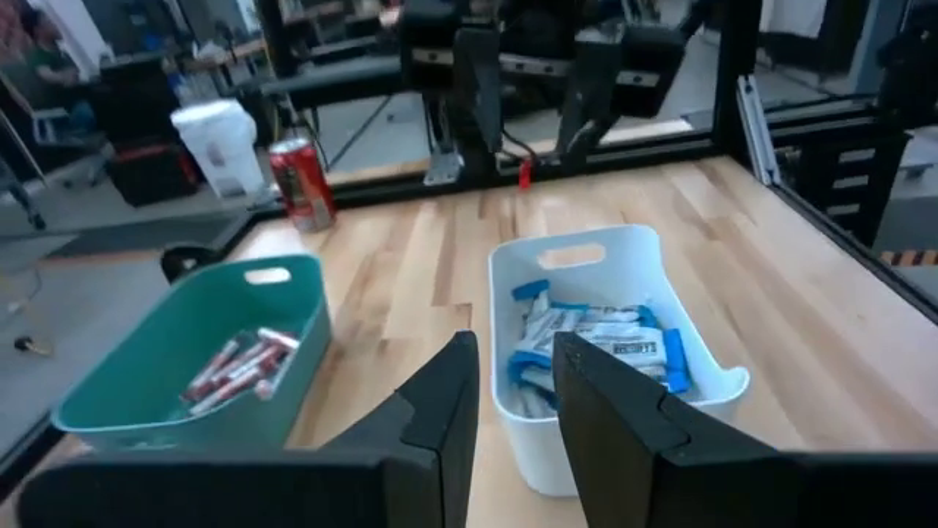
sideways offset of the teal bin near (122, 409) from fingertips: Left: 0.284 m.
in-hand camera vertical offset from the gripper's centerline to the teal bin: Down: 0.173 m.
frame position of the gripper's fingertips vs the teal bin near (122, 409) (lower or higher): Higher.
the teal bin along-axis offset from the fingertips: 0.208 m.
